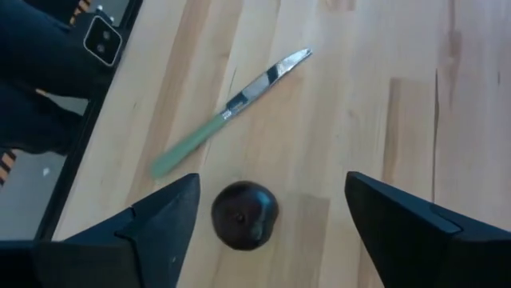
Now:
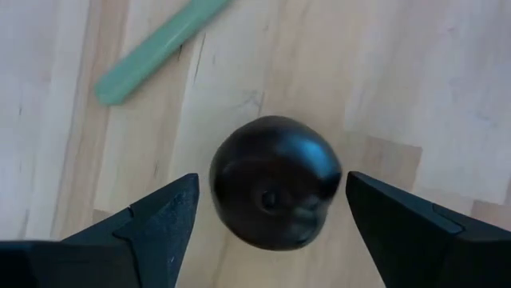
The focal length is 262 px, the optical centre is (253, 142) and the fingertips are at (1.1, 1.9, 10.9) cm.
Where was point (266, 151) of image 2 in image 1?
[237, 195]
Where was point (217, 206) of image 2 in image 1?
[214, 226]
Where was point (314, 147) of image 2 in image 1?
[263, 194]
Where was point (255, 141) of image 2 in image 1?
[233, 191]
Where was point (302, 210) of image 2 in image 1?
[257, 223]
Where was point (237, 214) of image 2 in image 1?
[223, 228]
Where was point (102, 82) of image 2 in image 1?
[152, 165]
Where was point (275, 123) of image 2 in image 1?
[244, 183]
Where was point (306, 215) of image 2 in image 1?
[259, 226]
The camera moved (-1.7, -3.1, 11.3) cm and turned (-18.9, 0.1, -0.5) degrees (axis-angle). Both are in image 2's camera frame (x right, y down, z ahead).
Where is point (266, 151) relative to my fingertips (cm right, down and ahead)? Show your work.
Match in image 1: (237, 195)
Lens distortion: small
With the camera's turn undone = (237, 195) rotated by (18.9, -0.1, 0.5) degrees = (237, 108)
Disparity in y = 108 - 151 = -43 px
Pixels from centre = 108 - 142 = -34 px
Depth = (focal length × move down - pixels from centre × move ahead) / disparity = (262 × (-3.1) - (-34) × 11.3) / (-43) = (-812.2 - (-384.2)) / (-43) = -428 / (-43) = 10.0 cm
Right of the camera = (x - centre x) × depth / focal length = (266 - 253) × 10.0 / 262 = 0.5 cm
Down from the camera = (y - centre y) × depth / focal length = (151 - 142) × 10.0 / 262 = 0.3 cm
From the fingertips = (right, down, depth) - fingertips = (0.5, 0.3, 10.0) - (1.1, 1.9, 10.9) = (-0.6, -1.6, -0.9) cm
Between the fingers? maybe
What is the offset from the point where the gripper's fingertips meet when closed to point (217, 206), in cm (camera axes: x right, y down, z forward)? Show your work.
Match in image 1: (214, 226)
Lens distortion: small
With the camera's turn undone = (214, 226) rotated by (18.9, -0.1, 0.5) degrees = (215, 137)
Disparity in y = 137 - 206 = -69 px
Pixels from centre = 137 - 142 = -5 px
Depth = (focal length × move down - pixels from centre × move ahead) / disparity = (262 × (-3.1) - (-5) × 11.3) / (-69) = (-812.2 - (-56.5)) / (-69) = -755.7 / (-69) = 11.0 cm
Right of the camera = (x - centre x) × depth / focal length = (217 - 253) × 11.0 / 262 = -1.5 cm
Down from the camera = (y - centre y) × depth / focal length = (206 - 142) × 11.0 / 262 = 2.7 cm
From the fingertips = (right, down, depth) - fingertips = (-1.5, 2.7, 11.0) - (1.1, 1.9, 10.9) = (-2.6, 0.8, 0.1) cm
Between the fingers? maybe
